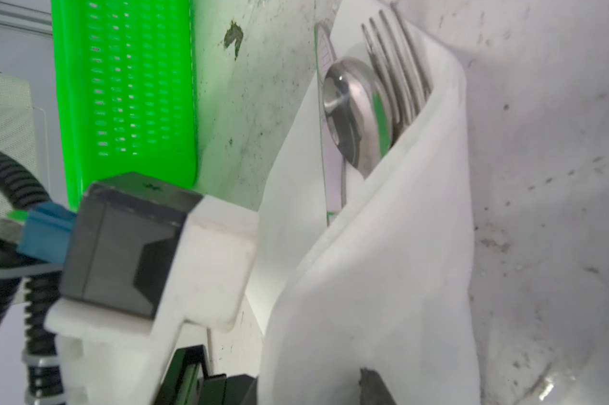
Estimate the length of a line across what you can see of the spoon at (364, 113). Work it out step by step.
Physical size ≈ 2.8 cm
Endpoints: (329, 125), (388, 106)
Size in the image = √((388 − 329)² + (125 − 106)²) = 62 px
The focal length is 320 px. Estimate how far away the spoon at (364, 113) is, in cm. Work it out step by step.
Depth = focal length × physical size / size in the image = 320 × 2.8 / 62 = 14.5 cm
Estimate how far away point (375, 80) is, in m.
0.135
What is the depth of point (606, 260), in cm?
8.6
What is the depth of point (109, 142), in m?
0.247
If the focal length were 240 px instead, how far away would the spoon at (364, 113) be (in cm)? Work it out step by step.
Depth = focal length × physical size / size in the image = 240 × 2.8 / 62 = 10.8 cm
